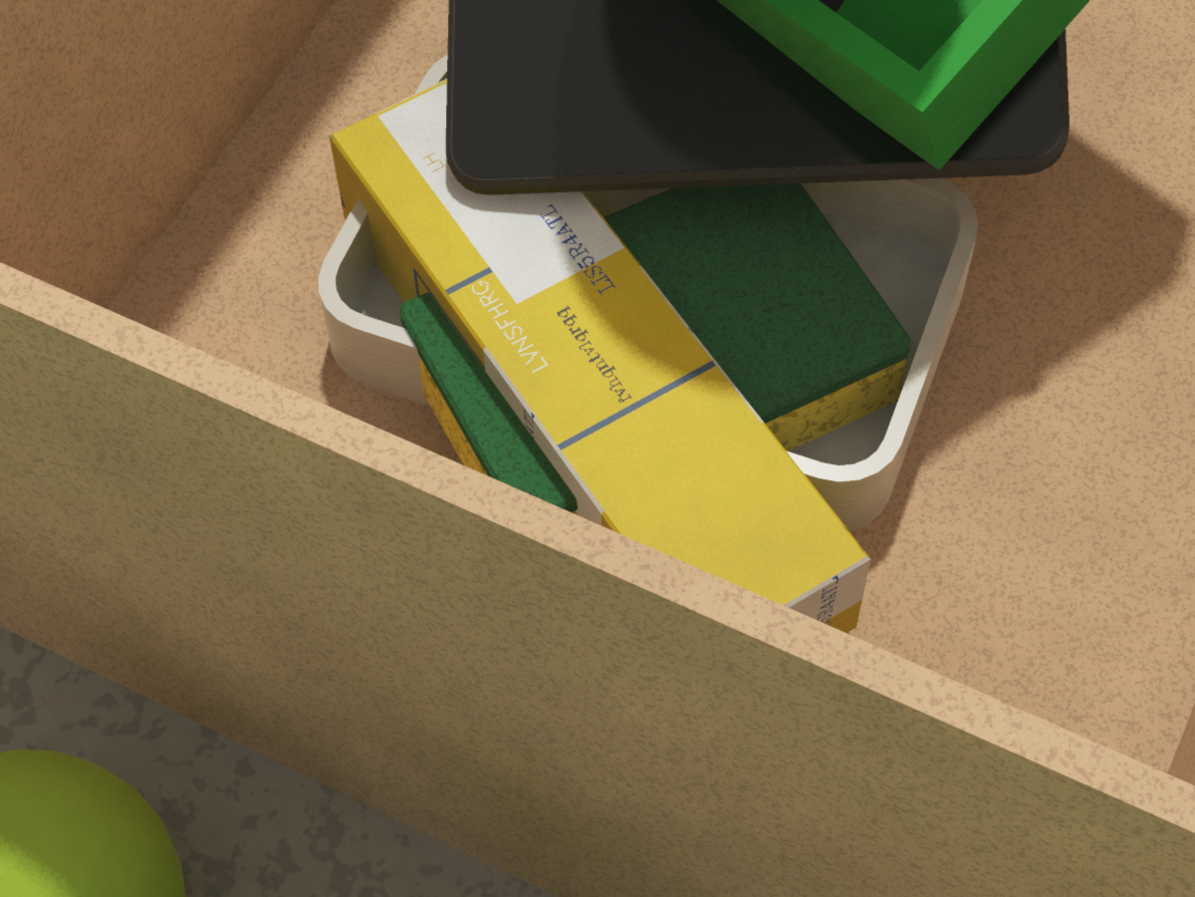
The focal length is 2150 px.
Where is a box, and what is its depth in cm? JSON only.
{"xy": [598, 367], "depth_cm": 49.9}
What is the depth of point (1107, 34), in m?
0.599
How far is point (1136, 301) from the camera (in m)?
0.553
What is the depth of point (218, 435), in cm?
35.6
